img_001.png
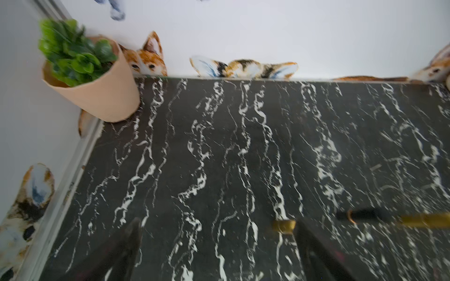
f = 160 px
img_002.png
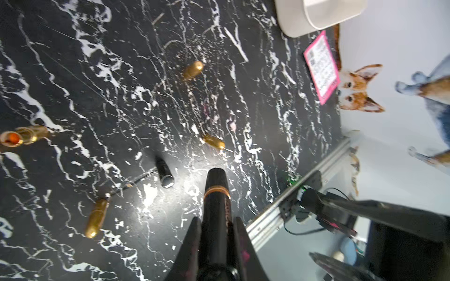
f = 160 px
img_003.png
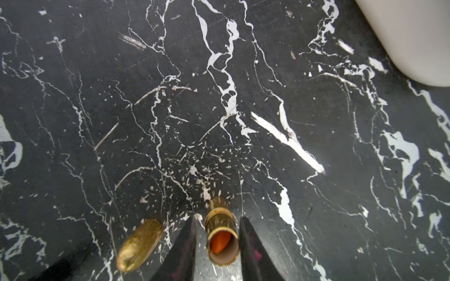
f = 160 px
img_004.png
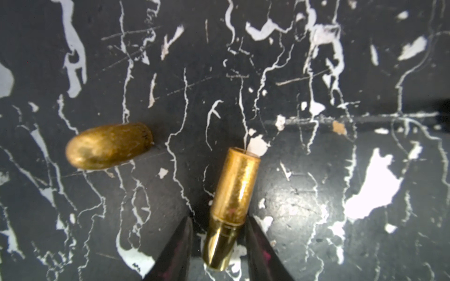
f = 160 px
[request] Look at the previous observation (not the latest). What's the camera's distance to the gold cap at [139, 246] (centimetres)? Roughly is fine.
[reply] The distance from the camera to the gold cap at [139, 246] comes out to 10 centimetres.
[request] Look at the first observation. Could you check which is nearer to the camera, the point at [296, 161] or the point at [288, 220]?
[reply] Looking at the point at [296, 161] and the point at [288, 220], what sits nearer the lens is the point at [288, 220].
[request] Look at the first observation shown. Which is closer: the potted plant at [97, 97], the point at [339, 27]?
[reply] Of the potted plant at [97, 97] and the point at [339, 27], nearest the camera position is the potted plant at [97, 97].
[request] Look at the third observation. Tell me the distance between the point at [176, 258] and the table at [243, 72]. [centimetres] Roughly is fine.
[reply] The estimated distance from the table at [243, 72] to the point at [176, 258] is 14 centimetres.
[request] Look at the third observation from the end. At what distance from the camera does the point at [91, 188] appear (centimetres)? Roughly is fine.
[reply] In camera coordinates, the point at [91, 188] has a depth of 26 centimetres.
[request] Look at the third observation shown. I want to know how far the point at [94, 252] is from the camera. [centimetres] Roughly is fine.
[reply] Looking through the camera, the point at [94, 252] is about 12 centimetres away.
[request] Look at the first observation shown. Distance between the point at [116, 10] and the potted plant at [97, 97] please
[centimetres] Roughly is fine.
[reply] A straight line from the point at [116, 10] to the potted plant at [97, 97] would be 18 centimetres long.
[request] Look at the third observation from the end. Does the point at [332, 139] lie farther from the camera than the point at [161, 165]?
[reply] Yes
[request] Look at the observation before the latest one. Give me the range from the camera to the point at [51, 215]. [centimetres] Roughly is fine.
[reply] The estimated depth of the point at [51, 215] from the camera is 12 centimetres.
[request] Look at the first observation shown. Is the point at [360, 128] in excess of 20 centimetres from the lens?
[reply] Yes
